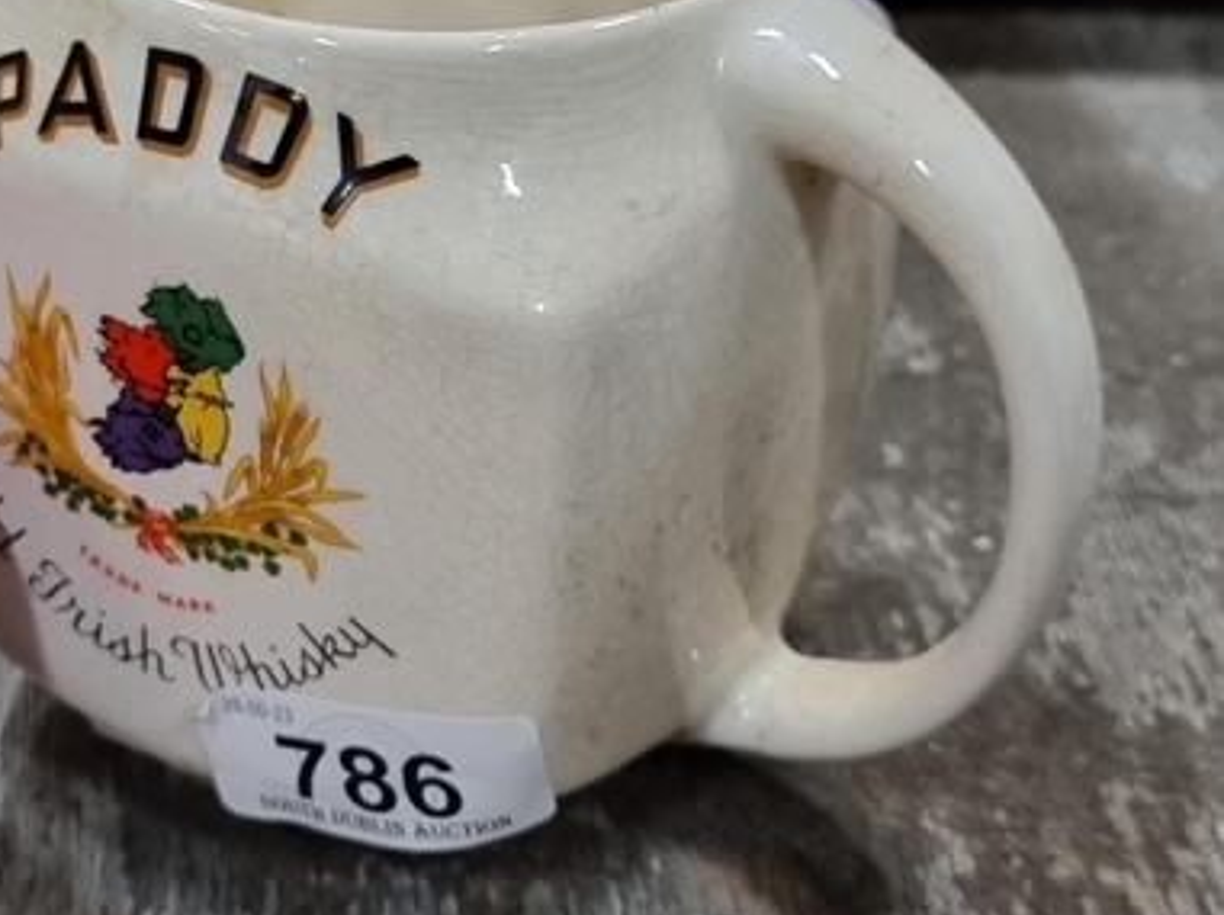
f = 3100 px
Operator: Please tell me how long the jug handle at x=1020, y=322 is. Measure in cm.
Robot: Around 7.2 centimeters
